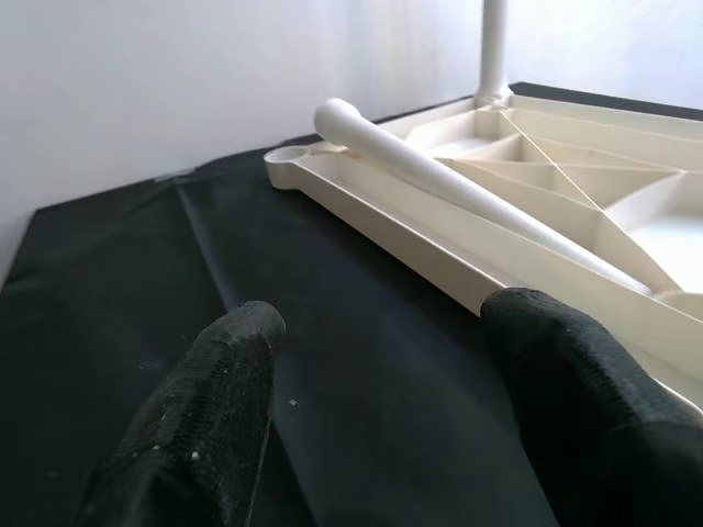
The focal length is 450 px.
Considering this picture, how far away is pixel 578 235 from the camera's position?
0.908ft

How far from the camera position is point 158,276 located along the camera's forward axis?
36.7 cm

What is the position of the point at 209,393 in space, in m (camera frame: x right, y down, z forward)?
(-0.021, 0.019, 0.065)

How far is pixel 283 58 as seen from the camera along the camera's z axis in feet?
1.890

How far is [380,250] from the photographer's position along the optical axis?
1.136 feet

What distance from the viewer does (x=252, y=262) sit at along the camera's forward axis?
36.3 centimetres

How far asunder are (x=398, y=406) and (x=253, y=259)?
0.191 metres

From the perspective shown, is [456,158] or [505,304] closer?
[505,304]

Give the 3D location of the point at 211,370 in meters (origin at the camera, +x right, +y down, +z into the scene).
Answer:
(-0.022, 0.017, 0.068)

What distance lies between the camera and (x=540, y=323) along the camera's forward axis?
0.077 meters

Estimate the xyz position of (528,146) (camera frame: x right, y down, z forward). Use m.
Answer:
(0.159, -0.105, 0.409)

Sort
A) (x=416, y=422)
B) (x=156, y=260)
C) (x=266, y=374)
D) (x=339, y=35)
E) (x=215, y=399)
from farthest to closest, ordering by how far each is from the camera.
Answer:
(x=339, y=35) → (x=156, y=260) → (x=416, y=422) → (x=266, y=374) → (x=215, y=399)

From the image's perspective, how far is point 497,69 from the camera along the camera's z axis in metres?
0.593

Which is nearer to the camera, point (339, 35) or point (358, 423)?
point (358, 423)

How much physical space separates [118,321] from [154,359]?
0.060 metres

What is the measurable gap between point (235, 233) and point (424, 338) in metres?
0.220

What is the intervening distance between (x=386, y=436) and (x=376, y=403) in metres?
0.020

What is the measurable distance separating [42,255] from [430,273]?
36.8 cm

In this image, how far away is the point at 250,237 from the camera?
0.399 m

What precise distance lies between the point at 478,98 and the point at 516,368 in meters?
0.571

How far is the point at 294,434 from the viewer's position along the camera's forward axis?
220mm

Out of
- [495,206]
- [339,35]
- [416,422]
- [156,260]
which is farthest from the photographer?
[339,35]
